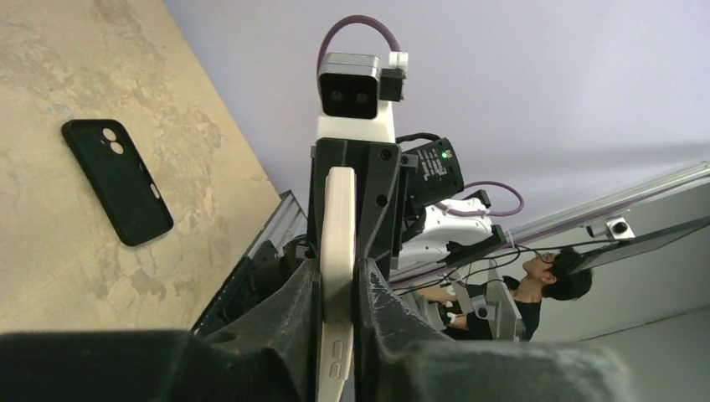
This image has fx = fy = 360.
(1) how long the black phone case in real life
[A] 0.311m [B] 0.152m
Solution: [B] 0.152m
